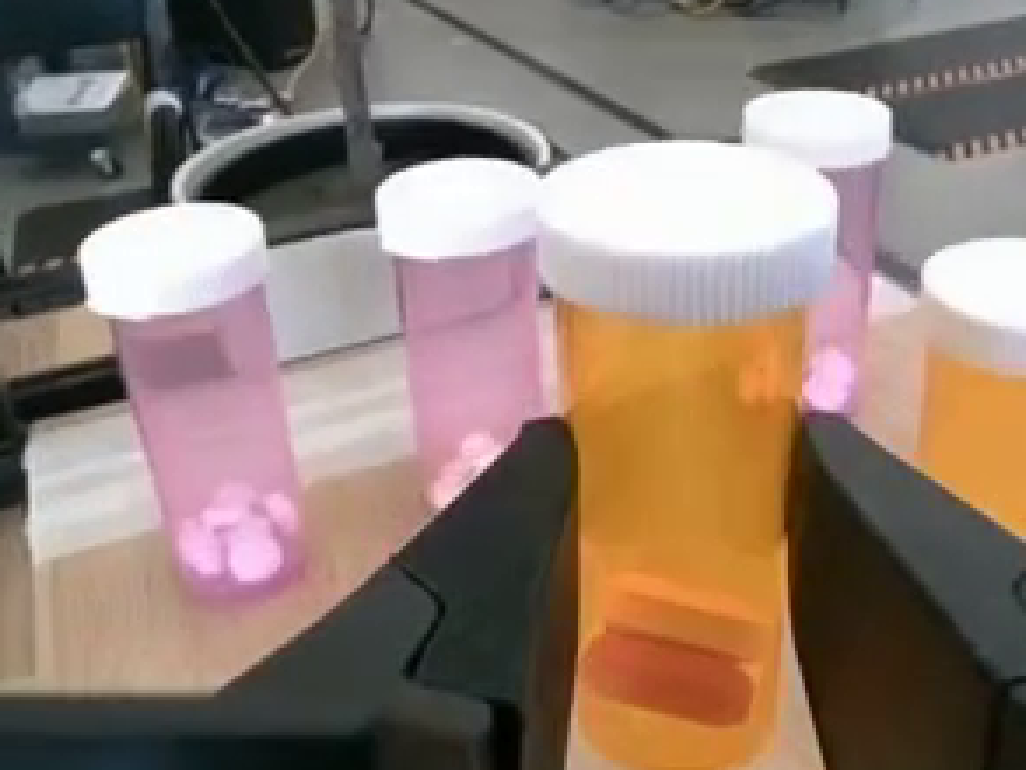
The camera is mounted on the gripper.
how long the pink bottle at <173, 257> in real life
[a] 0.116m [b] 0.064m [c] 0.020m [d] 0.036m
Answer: b
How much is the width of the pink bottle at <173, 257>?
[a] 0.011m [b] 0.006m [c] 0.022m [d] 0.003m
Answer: c
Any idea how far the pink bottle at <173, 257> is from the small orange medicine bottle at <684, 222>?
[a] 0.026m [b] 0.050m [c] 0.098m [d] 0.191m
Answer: c
